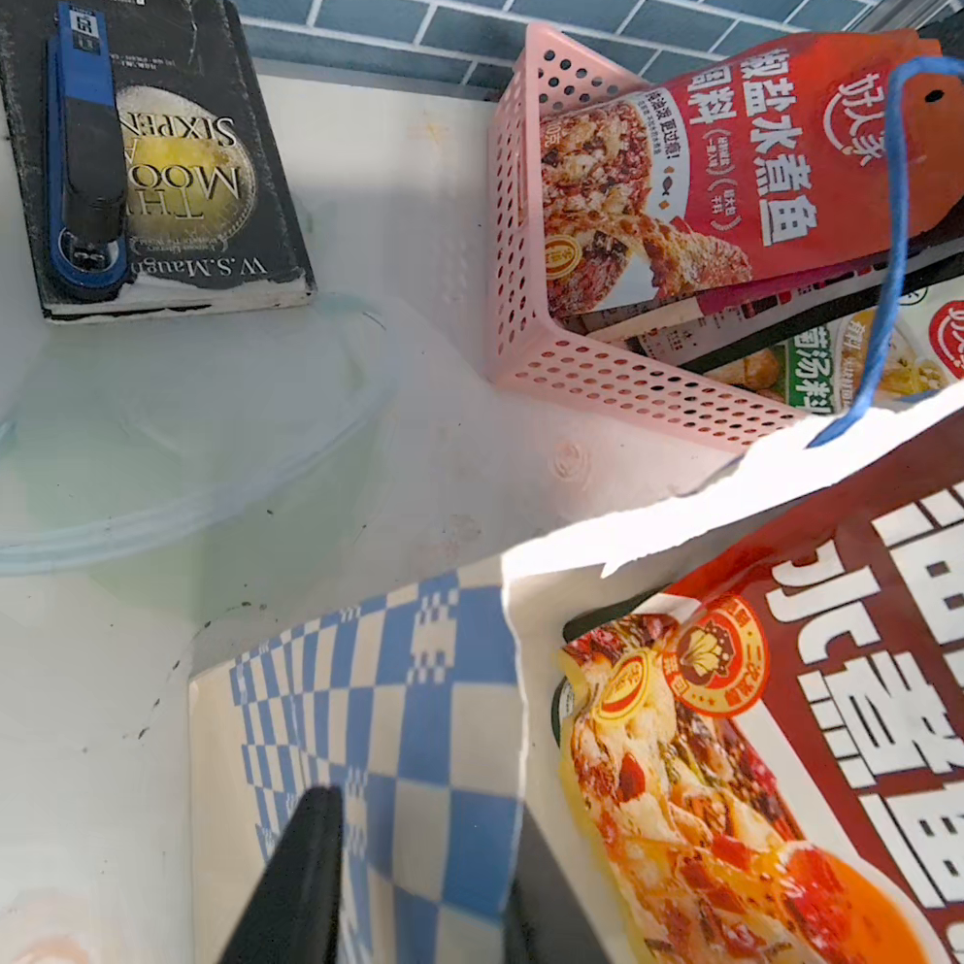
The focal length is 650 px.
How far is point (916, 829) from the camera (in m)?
0.185
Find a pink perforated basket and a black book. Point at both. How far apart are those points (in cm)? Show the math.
Pink perforated basket: at (576, 371), depth ≈ 43.2 cm
Black book: at (187, 156), depth ≈ 38.9 cm
Difference across the image ≈ 27.0 cm
Depth difference = 43.2 - 38.9 = 4.3 cm
Straight-line distance = sqrt(difference across the image^2 + depth difference^2) = sqrt(27.0^2 + 4.3^2) = 27.3 cm
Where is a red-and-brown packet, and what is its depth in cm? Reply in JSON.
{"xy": [712, 181], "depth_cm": 41.5}
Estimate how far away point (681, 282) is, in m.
0.412
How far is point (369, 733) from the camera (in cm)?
10.1
